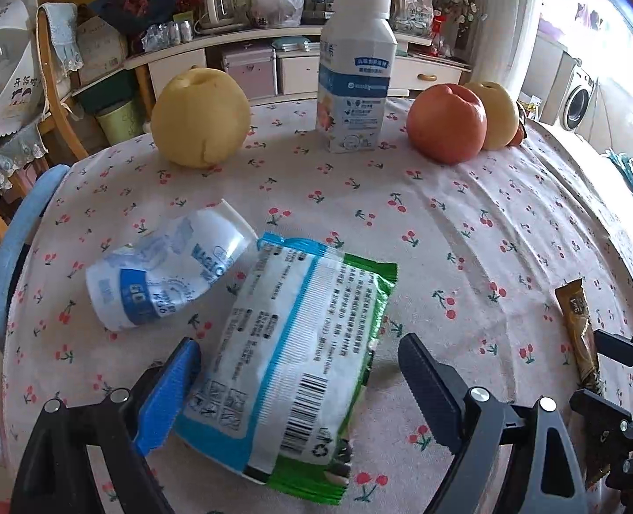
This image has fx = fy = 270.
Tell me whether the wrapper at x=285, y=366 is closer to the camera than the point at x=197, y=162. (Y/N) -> Y
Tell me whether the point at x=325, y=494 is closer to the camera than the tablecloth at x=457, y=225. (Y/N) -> Y
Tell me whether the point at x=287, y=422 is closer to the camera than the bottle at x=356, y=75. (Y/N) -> Y
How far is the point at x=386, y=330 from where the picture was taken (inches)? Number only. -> 4.9
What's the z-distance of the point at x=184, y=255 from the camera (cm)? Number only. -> 11.9
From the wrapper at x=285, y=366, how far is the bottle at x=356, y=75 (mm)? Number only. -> 180
